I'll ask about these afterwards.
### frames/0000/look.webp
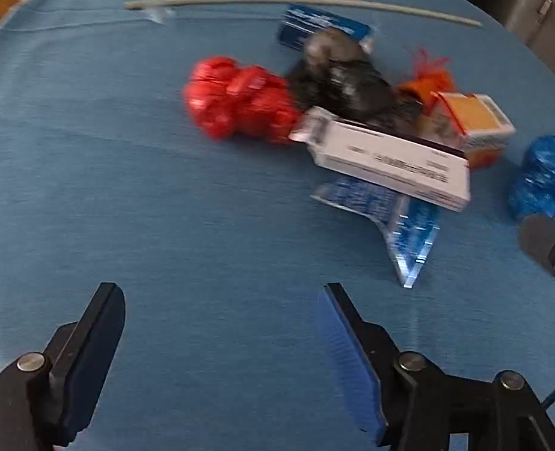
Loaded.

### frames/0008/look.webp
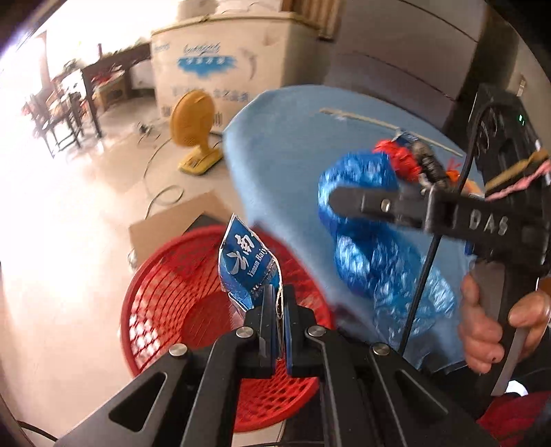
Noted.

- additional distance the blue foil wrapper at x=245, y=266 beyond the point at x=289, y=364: 65 mm.
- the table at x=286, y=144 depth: 301 mm.
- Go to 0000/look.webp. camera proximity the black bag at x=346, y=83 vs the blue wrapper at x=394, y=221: The blue wrapper.
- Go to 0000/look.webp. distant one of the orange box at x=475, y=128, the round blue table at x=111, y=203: The orange box.
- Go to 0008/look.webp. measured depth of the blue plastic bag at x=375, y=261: 139 mm.
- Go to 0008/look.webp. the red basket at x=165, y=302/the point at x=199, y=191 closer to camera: The red basket at x=165, y=302.
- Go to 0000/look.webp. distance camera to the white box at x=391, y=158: 228 mm.
